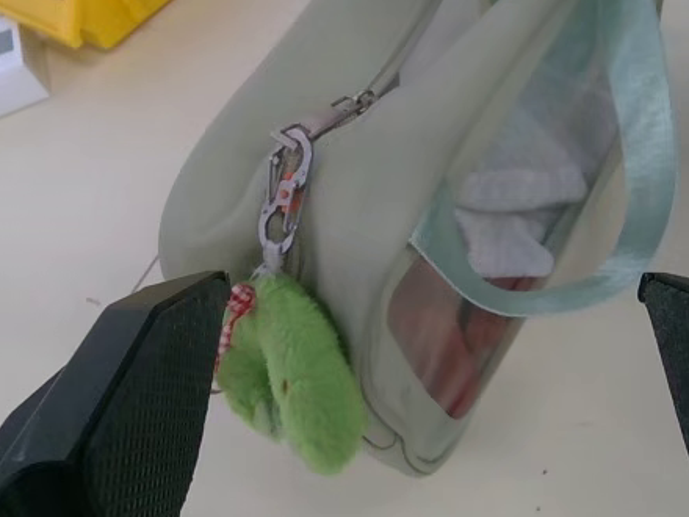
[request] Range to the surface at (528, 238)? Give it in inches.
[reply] 10.3 in.
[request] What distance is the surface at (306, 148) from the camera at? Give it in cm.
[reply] 15.5 cm.
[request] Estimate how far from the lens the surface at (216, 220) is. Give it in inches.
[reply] 6.4 in.
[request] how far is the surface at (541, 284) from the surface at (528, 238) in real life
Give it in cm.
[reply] 2.0 cm.
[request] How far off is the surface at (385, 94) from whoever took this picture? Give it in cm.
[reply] 16.8 cm.
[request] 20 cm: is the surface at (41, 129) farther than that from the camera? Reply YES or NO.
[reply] YES.
